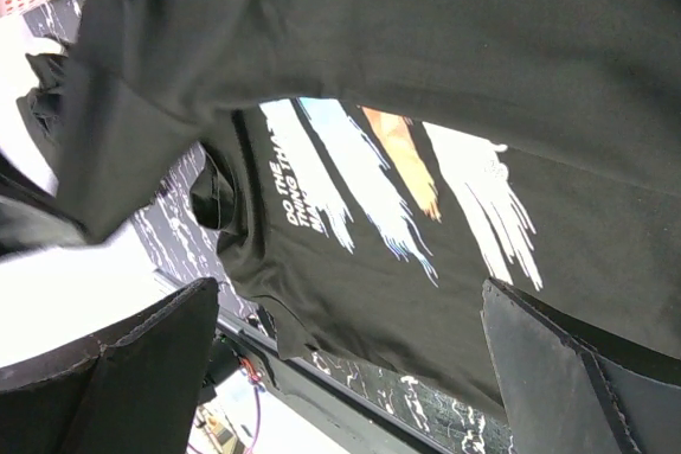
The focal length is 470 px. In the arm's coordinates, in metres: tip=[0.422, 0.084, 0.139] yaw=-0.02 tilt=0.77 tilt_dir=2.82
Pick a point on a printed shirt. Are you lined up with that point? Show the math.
Printed shirt: pixel (444, 77)
Where the gripper would land, going straight down: (529, 143)
Error right in the picture ≈ -0.050 m
Error up in the picture ≈ 0.020 m
Picture right, in the arm's axes = (cos(yaw), sin(yaw)) = (cos(-0.02), sin(-0.02)) = (1.000, -0.020)
Picture up, in the arm's axes = (-sin(yaw), cos(yaw)) = (0.020, 1.000)
Move = error right × picture right + error up × picture up = -0.050 × (1.000, -0.020) + 0.020 × (0.020, 1.000) = (-0.050, 0.021) m
New position = tip + move = (0.422, 0.084) + (-0.050, 0.021) = (0.372, 0.105) m
Length of the move = √((-0.050)² + 0.021²) = 0.054 m
Lined up (within 0.02 m)? 0.054 ≥ 0.02, so no
